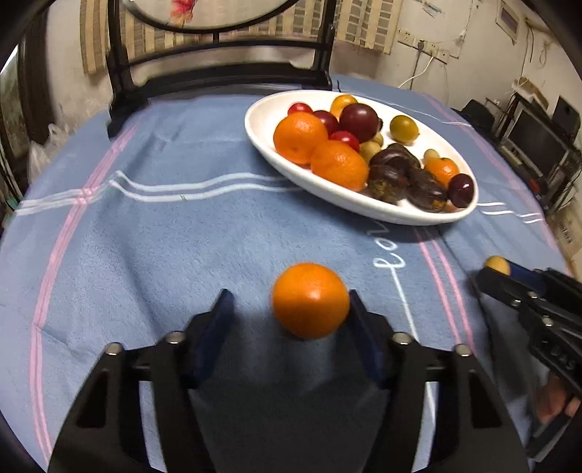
**does the spot at pixel column 363, row 62 sit further than 61 cm away from the lens
Reply YES or NO.**
YES.

**What distance separates the spot at pixel column 167, row 273 from the camera?**
The depth is 12.5 cm.

**Depth to the spot at pixel column 333, row 209, please.**
Depth: 16.8 cm.

**From this vantage point, how far off is the spot at pixel column 412, row 182?**
Depth: 16.3 cm.

